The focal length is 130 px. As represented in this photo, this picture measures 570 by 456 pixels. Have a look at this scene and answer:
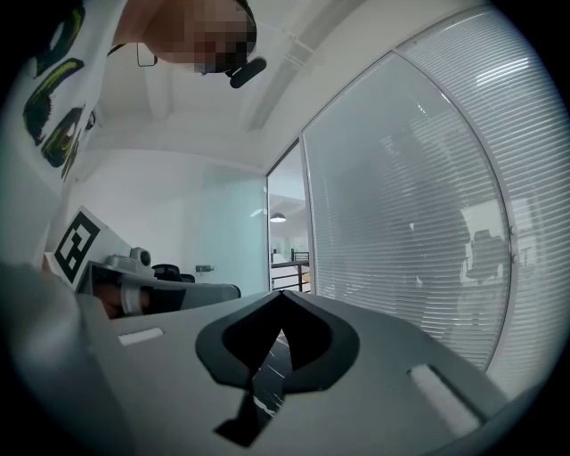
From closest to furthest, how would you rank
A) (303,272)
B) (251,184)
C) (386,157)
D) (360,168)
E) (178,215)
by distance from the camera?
1. (386,157)
2. (360,168)
3. (178,215)
4. (251,184)
5. (303,272)

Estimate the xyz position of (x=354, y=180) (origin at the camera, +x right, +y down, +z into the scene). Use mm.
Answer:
(439, -279, 753)

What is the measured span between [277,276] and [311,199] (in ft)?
5.43

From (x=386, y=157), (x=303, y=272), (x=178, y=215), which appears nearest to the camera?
(x=386, y=157)

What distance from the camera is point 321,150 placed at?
100.6 cm

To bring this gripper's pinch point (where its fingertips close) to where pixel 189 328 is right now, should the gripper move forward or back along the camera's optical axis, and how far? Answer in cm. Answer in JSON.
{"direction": "back", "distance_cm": 6.3}

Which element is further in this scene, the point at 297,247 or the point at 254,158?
the point at 297,247

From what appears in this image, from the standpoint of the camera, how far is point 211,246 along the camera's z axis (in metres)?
1.52

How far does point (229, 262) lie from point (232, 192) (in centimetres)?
93.9

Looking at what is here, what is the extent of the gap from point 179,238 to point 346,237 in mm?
1726

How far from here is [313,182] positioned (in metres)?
1.10

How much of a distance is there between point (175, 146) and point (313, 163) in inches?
76.59

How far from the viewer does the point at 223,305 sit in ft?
0.24

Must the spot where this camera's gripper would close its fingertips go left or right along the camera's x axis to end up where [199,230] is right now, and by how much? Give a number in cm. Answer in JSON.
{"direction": "left", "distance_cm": 103.5}

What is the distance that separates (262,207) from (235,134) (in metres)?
1.40

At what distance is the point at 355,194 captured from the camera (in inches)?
29.54

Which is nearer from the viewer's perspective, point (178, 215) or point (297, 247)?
point (178, 215)

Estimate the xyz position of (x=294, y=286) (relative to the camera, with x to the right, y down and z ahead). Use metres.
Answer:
(0.194, 1.166, 2.417)

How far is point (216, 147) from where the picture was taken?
5.802ft

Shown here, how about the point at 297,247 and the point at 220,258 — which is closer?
the point at 220,258

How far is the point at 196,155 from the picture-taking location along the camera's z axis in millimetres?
1581

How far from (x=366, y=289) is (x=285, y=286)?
190.3 cm

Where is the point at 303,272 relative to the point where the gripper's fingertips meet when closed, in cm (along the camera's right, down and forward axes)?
(37.8, 87.8, 240.3)

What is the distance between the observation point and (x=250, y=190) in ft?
6.29

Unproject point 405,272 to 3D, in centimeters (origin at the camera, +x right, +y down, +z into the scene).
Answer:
(56.3, 21.8, 47.6)

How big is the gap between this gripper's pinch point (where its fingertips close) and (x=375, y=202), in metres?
0.75

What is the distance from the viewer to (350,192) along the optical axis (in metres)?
0.78
